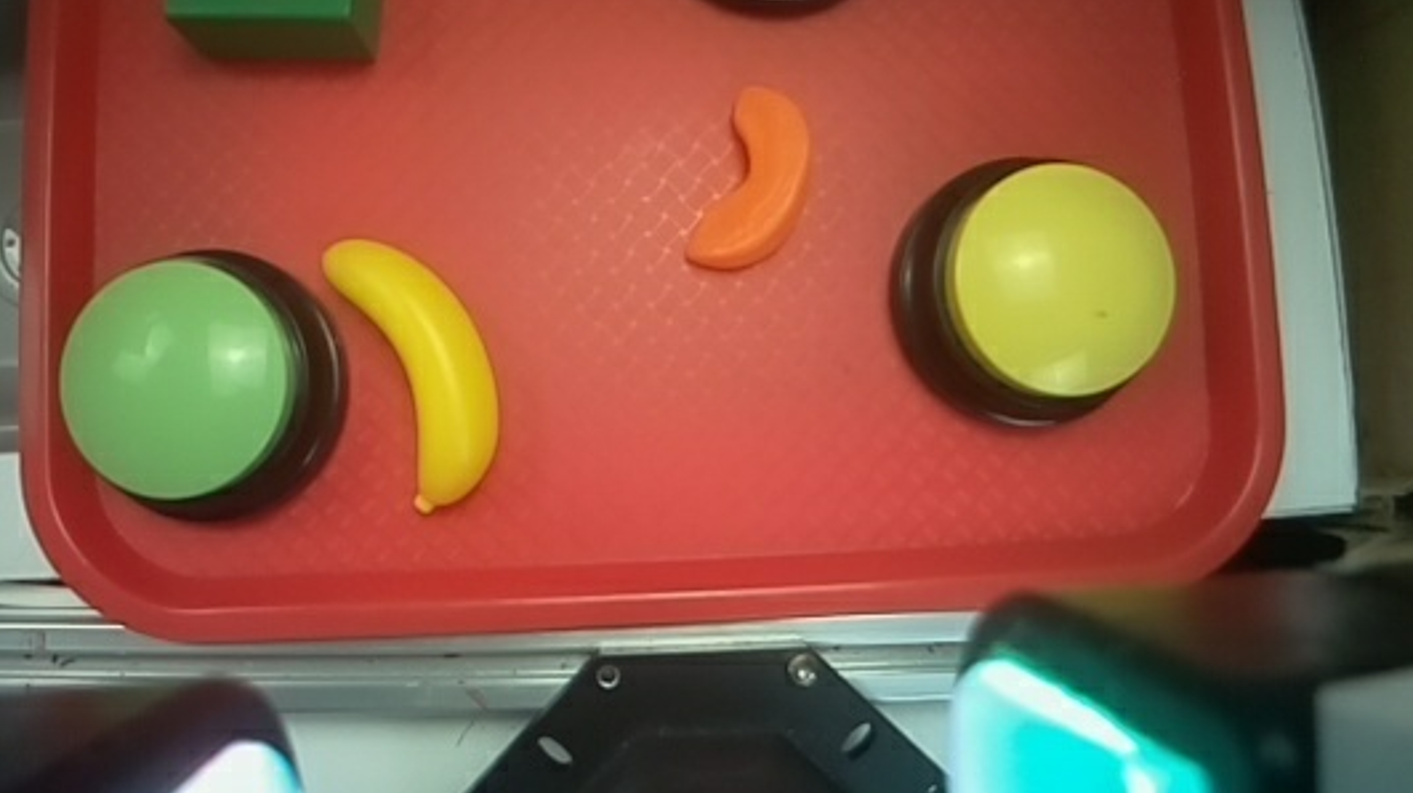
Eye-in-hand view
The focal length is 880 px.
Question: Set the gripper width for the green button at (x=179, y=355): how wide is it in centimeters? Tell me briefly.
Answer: Close to 7.1 centimetres.

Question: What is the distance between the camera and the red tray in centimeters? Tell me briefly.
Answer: 29.7 centimetres.

